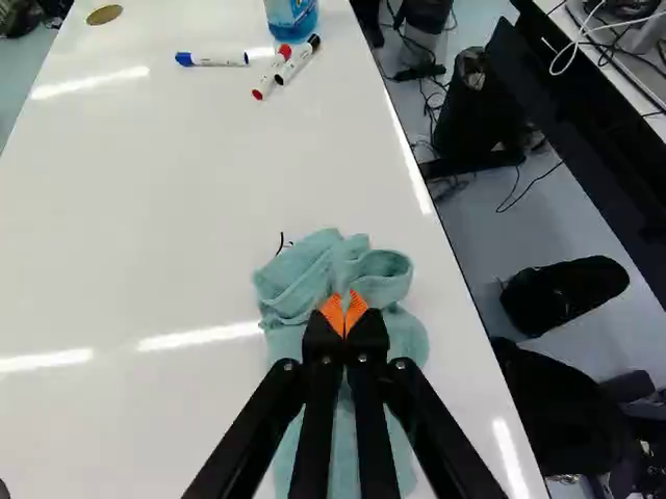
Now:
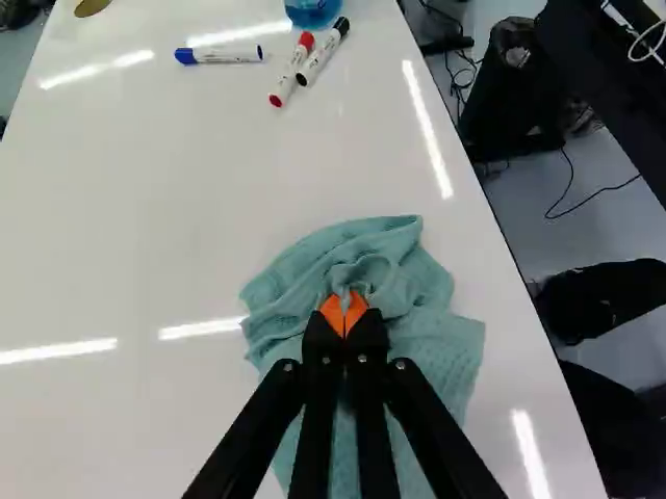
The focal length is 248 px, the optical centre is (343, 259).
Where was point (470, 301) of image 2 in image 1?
[404, 243]
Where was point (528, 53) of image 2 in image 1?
[483, 76]
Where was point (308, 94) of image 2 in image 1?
[285, 92]
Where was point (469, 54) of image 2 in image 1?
[441, 80]
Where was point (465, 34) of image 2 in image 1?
[437, 63]
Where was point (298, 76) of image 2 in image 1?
[276, 77]
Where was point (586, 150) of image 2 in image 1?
[543, 165]
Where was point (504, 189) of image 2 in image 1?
[469, 199]
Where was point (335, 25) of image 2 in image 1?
[309, 40]
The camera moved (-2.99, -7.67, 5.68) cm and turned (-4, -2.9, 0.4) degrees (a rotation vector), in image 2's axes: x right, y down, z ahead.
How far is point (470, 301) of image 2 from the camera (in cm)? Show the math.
Match in image 1: (404, 243)
Lens distortion: small
Corrected for the turn = (404, 243) rotated by (4, 2.9, -0.4) degrees = (418, 225)
Disparity in y = 225 - 301 = -76 px
Pixels from centre = 225 - 259 = -34 px
Depth = (focal length × move down - pixels from centre × move ahead) / disparity = (248 × (-7.67) - (-34) × 5.68) / (-76) = (-1902.16 - (-193.12)) / (-76) = -1709.04 / (-76) = 22.5 cm
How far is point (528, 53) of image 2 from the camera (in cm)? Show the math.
Match in image 1: (483, 76)
Lens distortion: too large to triangulate
Depth ≈ 79.1 cm
